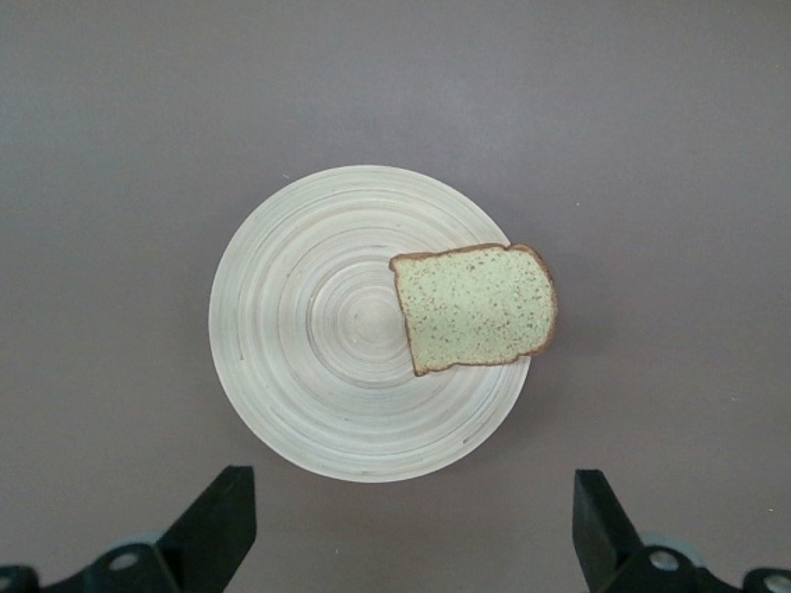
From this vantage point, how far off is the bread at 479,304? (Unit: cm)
48.3

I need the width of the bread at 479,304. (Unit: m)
0.139

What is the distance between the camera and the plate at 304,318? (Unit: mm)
521

